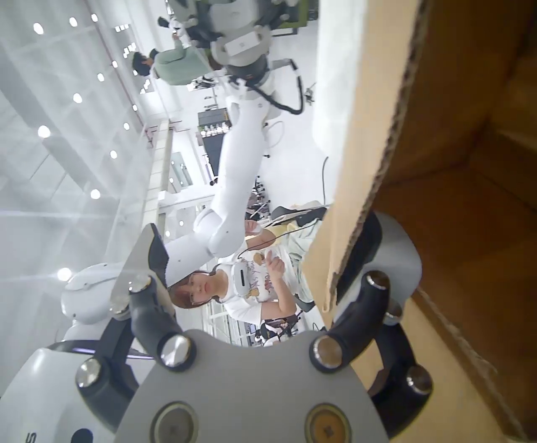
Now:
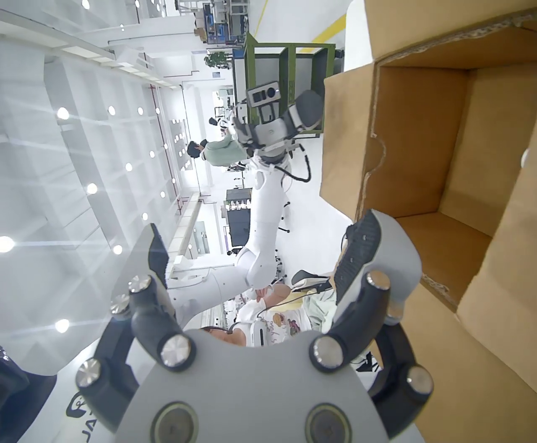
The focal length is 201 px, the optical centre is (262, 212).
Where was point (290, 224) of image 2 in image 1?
[270, 148]
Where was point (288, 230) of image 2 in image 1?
[269, 155]
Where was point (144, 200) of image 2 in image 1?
[108, 136]
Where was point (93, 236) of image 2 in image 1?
[64, 184]
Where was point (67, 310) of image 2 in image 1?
[63, 260]
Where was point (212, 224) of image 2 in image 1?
[190, 153]
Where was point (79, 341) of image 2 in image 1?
hidden
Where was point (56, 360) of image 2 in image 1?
hidden
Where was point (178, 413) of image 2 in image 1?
on the gripper
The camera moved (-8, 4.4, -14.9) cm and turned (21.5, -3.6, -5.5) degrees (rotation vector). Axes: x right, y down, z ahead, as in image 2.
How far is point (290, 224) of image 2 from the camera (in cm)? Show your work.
Same point in image 1: (270, 148)
Lens distortion: small
Without the rotation = (270, 148) rotated by (-21.5, 3.6, 5.5) degrees = (284, 227)
Disparity in x = 284 - 290 = -6 px, too small to triangulate
Estimated depth ≈ 345.7 cm
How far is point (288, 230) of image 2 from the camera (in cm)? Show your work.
Same point in image 1: (269, 155)
Lens distortion: small
Without the rotation = (269, 155) rotated by (-21.5, 3.6, 5.5) degrees = (283, 233)
Disparity in x = 283 - 288 = -5 px, too small to triangulate
Estimated depth ≈ 354.5 cm
